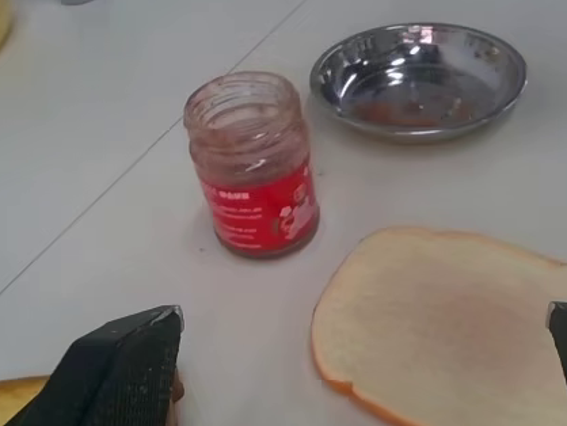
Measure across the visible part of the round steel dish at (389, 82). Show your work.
Real size ≈ 13.7 cm
Edges: (311, 82), (525, 82)
Apparent size = 525 − 311 = 214 px
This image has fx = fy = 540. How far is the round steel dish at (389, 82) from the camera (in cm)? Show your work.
Distance = focal length × real size / apparent size = 540 × 13.7 / 214 = 34.6 cm
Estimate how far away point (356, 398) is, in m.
0.21
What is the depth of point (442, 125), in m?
0.34
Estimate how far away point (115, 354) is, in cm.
7.4
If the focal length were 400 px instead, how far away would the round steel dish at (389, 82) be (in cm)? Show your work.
Distance = focal length × real size / apparent size = 400 × 13.7 / 214 = 25.6 cm
